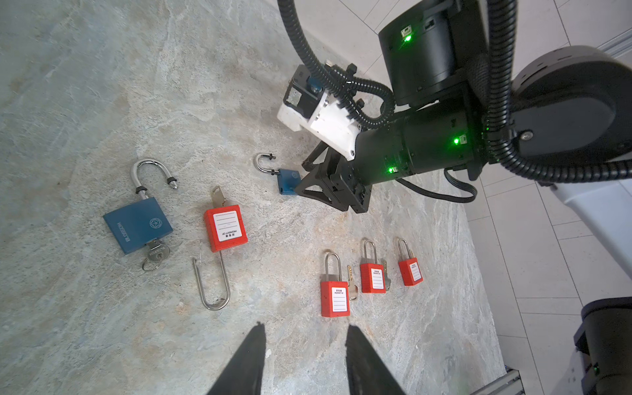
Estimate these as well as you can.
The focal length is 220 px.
The TCP must translate sideways to align with the small blue padlock located at (288, 177), by 2.2 cm to the left.
The small blue padlock located at (288, 177) lies ahead of the gripper tips, along the gripper axis, by 27.0 cm.
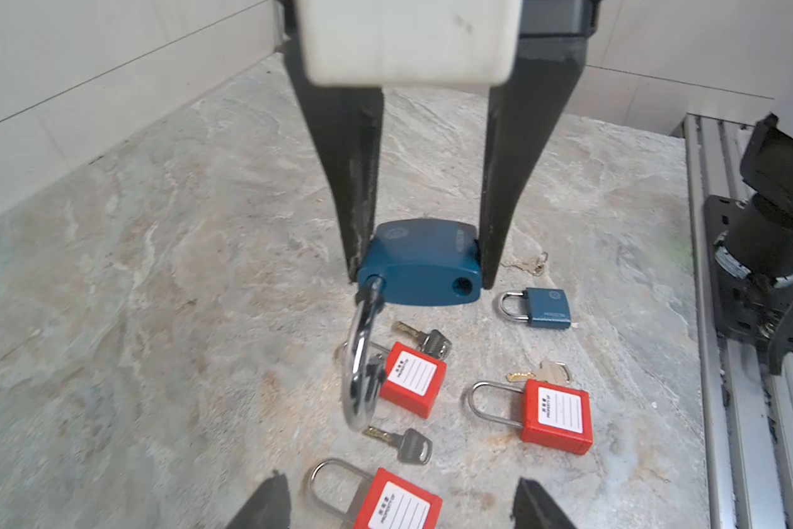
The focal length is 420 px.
The TCP must translate sideways to align with the key located at (432, 343), by 3.5 cm to the right.
The key located at (432, 343) lies ahead of the gripper tips, along the gripper axis, by 23.3 cm.
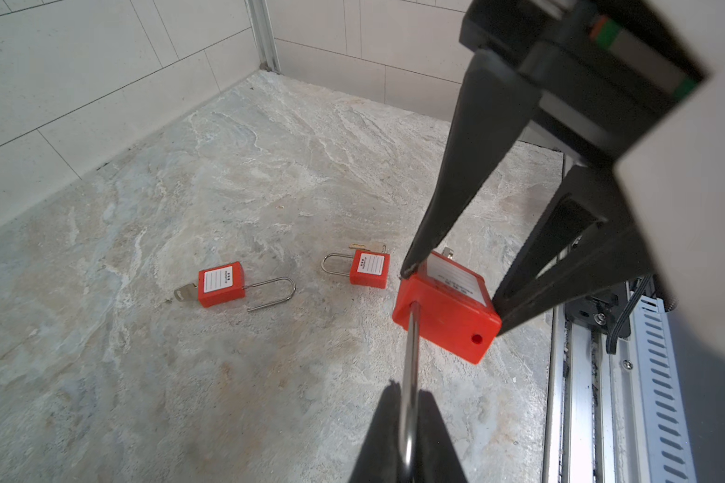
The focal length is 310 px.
The TCP must translate sideways to align with the white sticker located at (219, 278), by 21.2 cm to the left.
The white sticker located at (219, 278) lies ahead of the gripper tips, along the gripper axis, by 24.6 cm.
